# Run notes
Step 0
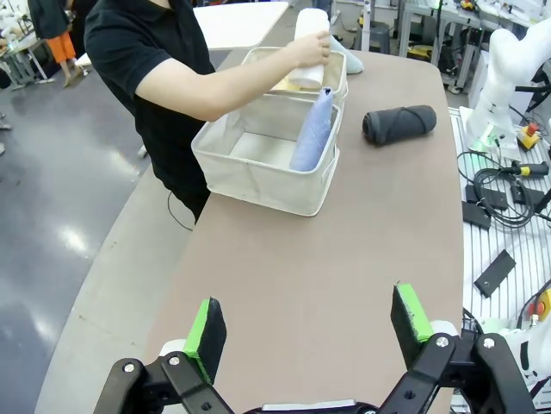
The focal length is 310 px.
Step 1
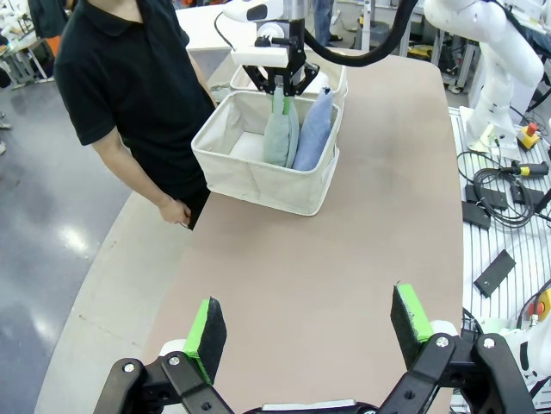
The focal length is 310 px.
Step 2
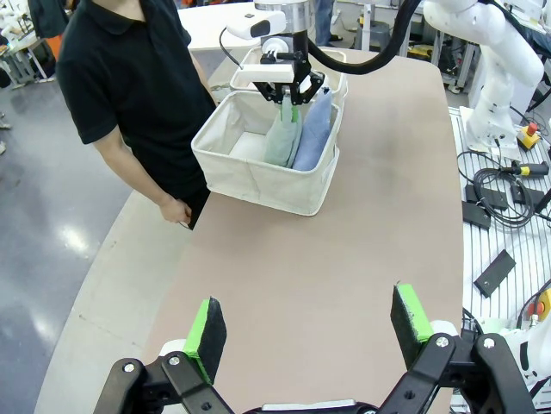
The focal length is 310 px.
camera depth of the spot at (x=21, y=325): 148.5 centimeters.
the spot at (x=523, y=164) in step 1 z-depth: 82.4 centimeters.
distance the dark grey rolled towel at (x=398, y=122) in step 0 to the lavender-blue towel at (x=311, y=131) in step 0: 25.8 centimeters.
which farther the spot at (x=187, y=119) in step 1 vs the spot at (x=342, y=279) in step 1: The spot at (x=187, y=119) in step 1.
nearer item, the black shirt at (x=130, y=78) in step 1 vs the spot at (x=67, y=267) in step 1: The black shirt at (x=130, y=78) in step 1.
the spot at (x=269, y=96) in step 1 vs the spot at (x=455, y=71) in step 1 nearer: The spot at (x=269, y=96) in step 1.
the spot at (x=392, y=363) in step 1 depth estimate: 48.9 centimeters.
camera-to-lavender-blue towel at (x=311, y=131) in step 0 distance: 63.1 centimeters.
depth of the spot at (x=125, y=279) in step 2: 159.7 centimeters.
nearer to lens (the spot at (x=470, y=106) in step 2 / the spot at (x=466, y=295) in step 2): The spot at (x=466, y=295) in step 2.
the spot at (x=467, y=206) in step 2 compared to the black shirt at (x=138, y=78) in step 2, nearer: The black shirt at (x=138, y=78) in step 2.
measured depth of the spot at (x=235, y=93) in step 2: 73.5 centimeters.
